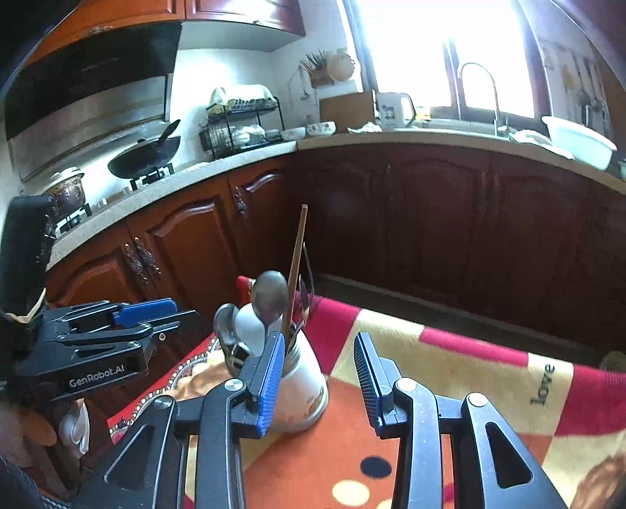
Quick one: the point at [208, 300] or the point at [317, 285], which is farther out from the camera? the point at [317, 285]
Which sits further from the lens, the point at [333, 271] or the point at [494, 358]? the point at [333, 271]
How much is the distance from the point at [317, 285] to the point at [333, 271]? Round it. approx. 0.12 m
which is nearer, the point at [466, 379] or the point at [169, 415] the point at [169, 415]
